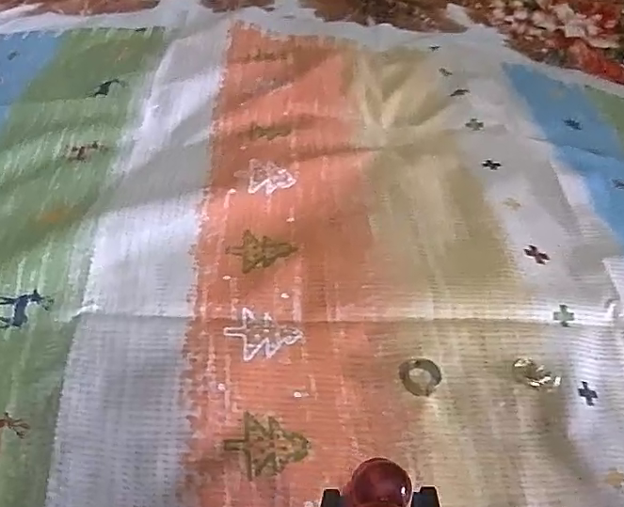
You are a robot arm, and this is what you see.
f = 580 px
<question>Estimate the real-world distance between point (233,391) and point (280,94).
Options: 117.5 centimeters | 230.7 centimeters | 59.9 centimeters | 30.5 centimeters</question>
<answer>30.5 centimeters</answer>
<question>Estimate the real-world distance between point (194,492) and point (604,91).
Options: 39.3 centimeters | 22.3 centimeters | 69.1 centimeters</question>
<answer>69.1 centimeters</answer>
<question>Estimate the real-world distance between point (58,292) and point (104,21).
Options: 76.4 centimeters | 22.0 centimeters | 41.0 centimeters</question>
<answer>41.0 centimeters</answer>
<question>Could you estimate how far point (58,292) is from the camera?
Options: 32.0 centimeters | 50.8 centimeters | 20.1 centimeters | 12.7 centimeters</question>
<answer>32.0 centimeters</answer>
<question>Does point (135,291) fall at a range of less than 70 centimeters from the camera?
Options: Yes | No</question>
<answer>Yes</answer>
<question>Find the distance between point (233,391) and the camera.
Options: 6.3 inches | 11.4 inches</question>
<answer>11.4 inches</answer>
